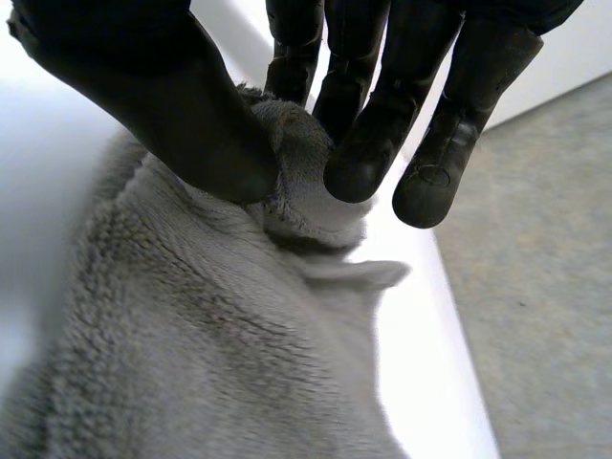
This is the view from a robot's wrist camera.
What's the distance to point column 542, row 227 from the camera position (inches)? Round it.
25 inches
What's the distance to point column 582, row 151 from the camera position (inches)? Round it.
26 inches
What's the distance to point column 557, row 335 from the camera position (inches)? Round it.
22 inches
What's the distance to point column 535, row 297 from the camera position (inches)? Round it.
23 inches
What's the distance to point column 434, row 278 from the camera position (inches)? Round it.
25 inches
What's the distance to point column 589, row 345 from the camera position (inches)? Round it.
21 inches
